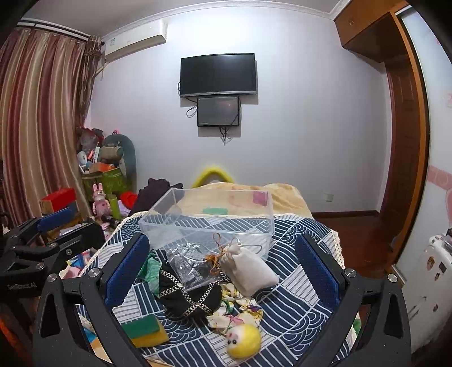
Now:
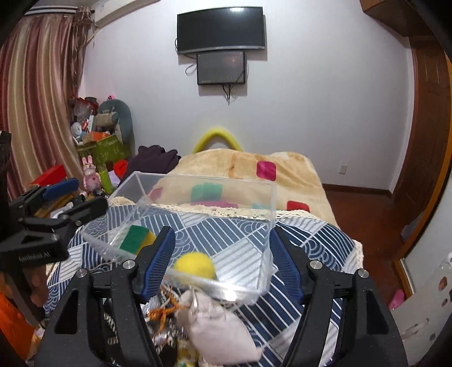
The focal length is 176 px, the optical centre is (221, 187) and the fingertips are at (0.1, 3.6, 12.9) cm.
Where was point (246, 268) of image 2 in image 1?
[257, 242]
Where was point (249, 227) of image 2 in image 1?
[255, 222]
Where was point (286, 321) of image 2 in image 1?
[285, 273]
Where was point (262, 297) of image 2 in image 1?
[268, 260]
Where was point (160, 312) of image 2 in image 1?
[213, 256]
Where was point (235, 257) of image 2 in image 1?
[249, 237]
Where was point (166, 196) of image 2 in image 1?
[188, 211]
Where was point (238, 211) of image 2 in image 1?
[245, 216]
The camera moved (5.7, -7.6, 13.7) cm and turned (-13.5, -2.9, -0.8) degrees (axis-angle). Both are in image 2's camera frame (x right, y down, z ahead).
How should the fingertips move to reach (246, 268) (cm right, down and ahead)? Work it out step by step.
Match in image 1: (257, 242)
Lens distortion: small
With the camera's turn undone = (257, 242) rotated by (13.5, 2.9, 0.8) degrees = (264, 200)
Shift in y = 200 - 268 = -68 px
Pixels from centre = 200 - 187 = 13 px
Depth = (focal length * move down - pixels from centre * move ahead) / shift = (176 * (-7.6) - 13 * 13.7) / (-68) = (-1337.6 - 178.1) / (-68) = -1515.7 / (-68) = 22.3 cm
Right of the camera: about 3.5 cm
Down from the camera: about 11.2 cm
Offset = (right, down, depth) - fingertips = (3.5, 11.2, 22.3) - (0.1, 3.6, 12.9) = (3.4, 7.6, 9.4) cm
Between the fingers? no
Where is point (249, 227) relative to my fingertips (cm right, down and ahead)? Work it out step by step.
Match in image 1: (255, 222)
Lens distortion: small
With the camera's turn undone = (255, 222) rotated by (13.5, 2.9, 0.8) degrees = (263, 181)
Shift in y = 181 - 227 = -46 px
Pixels from centre = 181 - 187 = -6 px
Depth = (focal length * move down - pixels from centre * move ahead) / shift = (176 * (-7.6) - (-6) * 13.7) / (-46) = (-1337.6 - (-82.2)) / (-46) = -1255.4 / (-46) = 27.3 cm
Right of the camera = (x - centre x) * depth / focal length = (249 - 221) * 27.3 / 176 = 4.3 cm
Down from the camera = (y - centre y) * depth / focal length = (227 - 187) * 27.3 / 176 = 6.2 cm
Offset = (right, down, depth) - fingertips = (4.3, 6.2, 27.3) - (0.1, 3.6, 12.9) = (4.2, 2.6, 14.4) cm
Between the fingers? no
